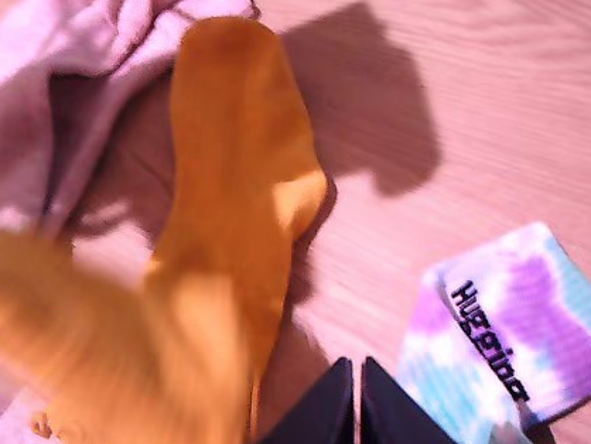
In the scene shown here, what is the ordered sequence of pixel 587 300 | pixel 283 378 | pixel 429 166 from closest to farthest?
pixel 587 300 → pixel 283 378 → pixel 429 166

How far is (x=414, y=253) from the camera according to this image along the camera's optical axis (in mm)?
284

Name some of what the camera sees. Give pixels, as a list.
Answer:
- tie-dye sock [513,331]

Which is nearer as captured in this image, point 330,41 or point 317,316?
point 317,316

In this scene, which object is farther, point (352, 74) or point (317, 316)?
point (352, 74)

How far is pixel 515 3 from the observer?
33.7 centimetres

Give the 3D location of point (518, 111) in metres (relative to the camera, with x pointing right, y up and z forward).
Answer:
(0.108, 0.054, 0.306)

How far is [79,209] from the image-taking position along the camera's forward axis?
338mm

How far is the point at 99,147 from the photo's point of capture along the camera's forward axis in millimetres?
345

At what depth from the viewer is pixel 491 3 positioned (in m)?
0.341

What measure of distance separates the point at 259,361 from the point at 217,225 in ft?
0.220

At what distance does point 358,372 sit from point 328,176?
0.335 feet

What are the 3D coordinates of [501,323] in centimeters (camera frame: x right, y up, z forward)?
(8.0, -3.9, 24.1)

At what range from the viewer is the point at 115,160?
348 millimetres

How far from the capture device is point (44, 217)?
321 mm

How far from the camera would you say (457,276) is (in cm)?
25.9

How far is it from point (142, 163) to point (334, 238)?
0.377ft

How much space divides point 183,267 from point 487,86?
173mm
